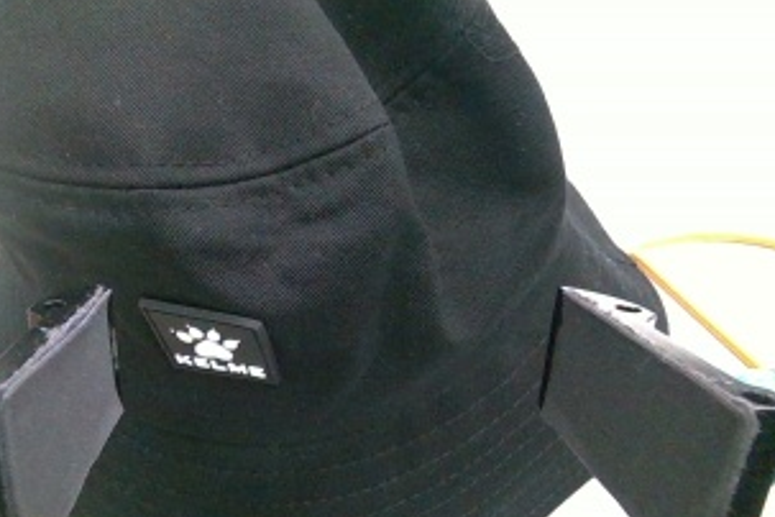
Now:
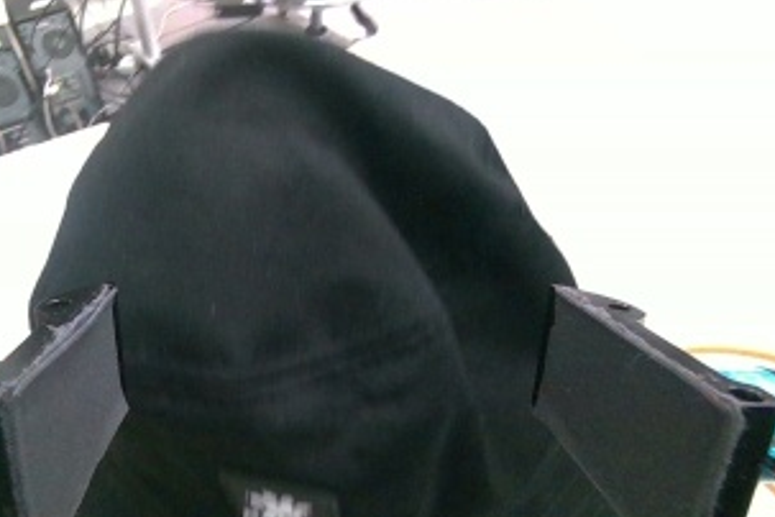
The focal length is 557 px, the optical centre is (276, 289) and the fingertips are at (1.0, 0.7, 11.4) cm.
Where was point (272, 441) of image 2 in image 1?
[194, 257]
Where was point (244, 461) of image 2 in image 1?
[165, 293]
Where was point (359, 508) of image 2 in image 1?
[291, 341]
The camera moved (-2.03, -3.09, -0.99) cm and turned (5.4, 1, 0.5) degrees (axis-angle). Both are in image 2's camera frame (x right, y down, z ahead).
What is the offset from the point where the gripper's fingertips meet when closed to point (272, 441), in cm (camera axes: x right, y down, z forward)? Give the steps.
Same point in image 1: (194, 257)
Lens distortion: small
Without the rotation = (194, 257) rotated by (-5.4, -1, -0.5) degrees = (184, 310)
Disparity in y = 310 - 441 = -131 px
Pixels from centre = 310 - 289 = 21 px
Depth = (focal length · move down - pixels from centre · move ahead) / disparity = (557 · (-3.09) - 21 · (-0.99)) / (-131) = (-1721.13 - (-20.79)) / (-131) = -1700.34 / (-131) = 13.0 cm
Right of the camera = (x - centre x) · depth / focal length = (272 - 276) · 13.0 / 557 = -0.1 cm
Down from the camera = (y - centre y) · depth / focal length = (441 - 289) · 13.0 / 557 = 3.5 cm
From the fingertips = (right, down, depth) - fingertips = (-0.1, 3.5, 13.0) - (1.0, 0.7, 11.4) = (-1.1, 2.8, 1.6) cm
Would closing now pinch that exact spot? no
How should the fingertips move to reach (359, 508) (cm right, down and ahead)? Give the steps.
Same point in image 1: (291, 341)
Lens distortion: small
Without the rotation = (291, 341) rotated by (-5.4, -1, -0.5) degrees = (282, 394)
Disparity in y = 394 - 508 = -114 px
Pixels from centre = 394 - 289 = 105 px
Depth = (focal length · move down - pixels from centre · move ahead) / disparity = (557 · (-3.09) - 105 · (-0.99)) / (-114) = (-1721.13 - (-103.95)) / (-114) = -1617.18 / (-114) = 14.2 cm
Right of the camera = (x - centre x) · depth / focal length = (359 - 276) · 14.2 / 557 = 2.1 cm
Down from the camera = (y - centre y) · depth / focal length = (508 - 289) · 14.2 / 557 = 5.6 cm
From the fingertips = (right, down, depth) - fingertips = (2.1, 5.6, 14.2) - (1.0, 0.7, 11.4) = (1.1, 4.9, 2.8) cm
Would closing now pinch that exact spot? no
